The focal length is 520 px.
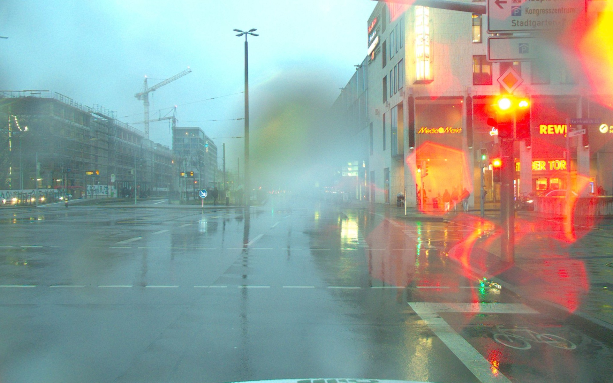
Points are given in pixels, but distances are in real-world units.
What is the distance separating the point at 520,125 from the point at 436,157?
25.6 feet

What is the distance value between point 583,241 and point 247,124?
3508 centimetres

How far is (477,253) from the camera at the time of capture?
11887 millimetres

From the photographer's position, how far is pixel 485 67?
10.8 m

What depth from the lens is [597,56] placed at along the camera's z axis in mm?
10352

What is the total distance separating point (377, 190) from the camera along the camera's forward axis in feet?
191

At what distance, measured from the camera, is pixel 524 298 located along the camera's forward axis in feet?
24.2

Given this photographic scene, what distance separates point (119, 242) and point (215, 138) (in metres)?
32.6

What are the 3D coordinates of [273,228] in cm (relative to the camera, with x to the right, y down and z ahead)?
(-141, 140, 1913)

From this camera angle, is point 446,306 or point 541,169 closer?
point 446,306

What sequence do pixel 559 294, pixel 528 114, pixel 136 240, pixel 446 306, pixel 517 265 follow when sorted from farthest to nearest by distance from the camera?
pixel 528 114
pixel 136 240
pixel 517 265
pixel 559 294
pixel 446 306

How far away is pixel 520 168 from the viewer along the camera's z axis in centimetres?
4566

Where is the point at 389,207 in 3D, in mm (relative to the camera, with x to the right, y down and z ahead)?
(8596, 2010, 56457)

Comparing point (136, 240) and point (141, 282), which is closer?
point (141, 282)

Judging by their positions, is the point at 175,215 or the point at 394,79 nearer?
the point at 175,215

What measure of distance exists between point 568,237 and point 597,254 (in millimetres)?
3960

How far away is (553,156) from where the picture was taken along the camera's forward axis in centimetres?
4912

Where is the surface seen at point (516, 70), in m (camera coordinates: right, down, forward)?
(4.23, -2.33, 10.66)

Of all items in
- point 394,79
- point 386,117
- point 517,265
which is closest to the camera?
point 517,265

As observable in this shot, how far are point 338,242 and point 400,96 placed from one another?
57.0 ft

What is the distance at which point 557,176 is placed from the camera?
50.9 meters

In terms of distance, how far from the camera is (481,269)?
10036mm

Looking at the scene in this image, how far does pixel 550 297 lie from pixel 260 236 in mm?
9994
